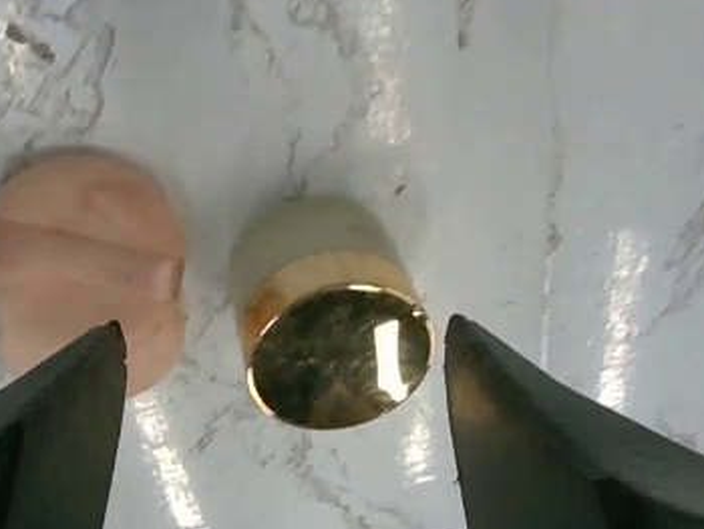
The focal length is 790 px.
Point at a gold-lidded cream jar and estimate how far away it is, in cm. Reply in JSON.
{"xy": [336, 330], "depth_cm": 22.0}
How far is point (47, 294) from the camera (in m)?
0.223
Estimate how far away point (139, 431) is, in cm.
29.4
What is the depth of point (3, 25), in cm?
20.5
